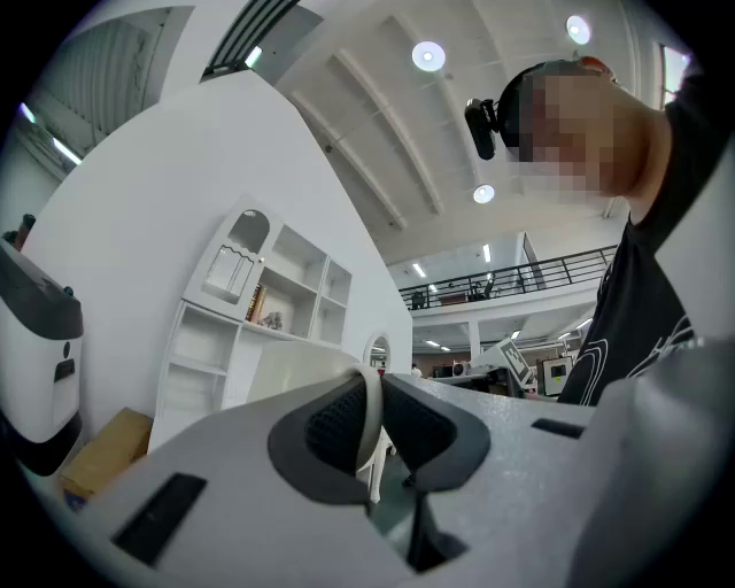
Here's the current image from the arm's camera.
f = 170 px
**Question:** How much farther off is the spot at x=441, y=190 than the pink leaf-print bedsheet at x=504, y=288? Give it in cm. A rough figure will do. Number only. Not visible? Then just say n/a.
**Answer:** n/a

**Question:** Can the camera see the shelf right now?
**Answer:** yes

